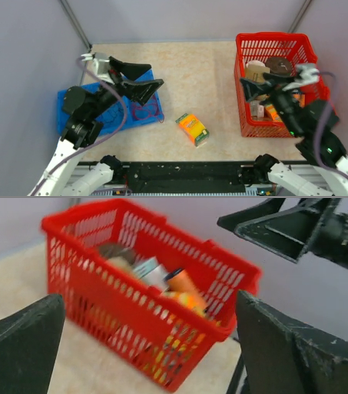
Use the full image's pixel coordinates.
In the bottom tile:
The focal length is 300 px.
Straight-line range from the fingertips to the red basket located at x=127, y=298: 44.5 centimeters.
